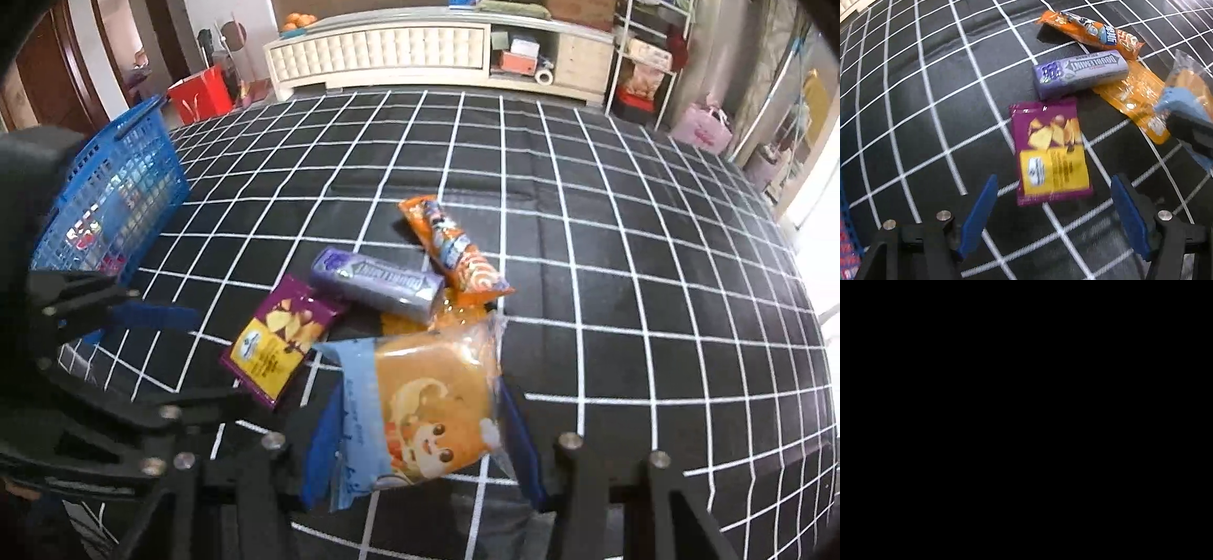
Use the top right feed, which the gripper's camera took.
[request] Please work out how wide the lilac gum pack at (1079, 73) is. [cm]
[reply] about 2.7 centimetres
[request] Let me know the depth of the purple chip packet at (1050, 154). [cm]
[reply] about 13.8 centimetres
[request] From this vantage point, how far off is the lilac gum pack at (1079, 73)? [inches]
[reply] about 5.8 inches
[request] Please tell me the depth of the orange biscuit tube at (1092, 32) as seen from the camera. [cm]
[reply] about 17.1 centimetres
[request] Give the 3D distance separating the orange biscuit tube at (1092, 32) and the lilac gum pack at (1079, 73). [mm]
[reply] about 55 millimetres
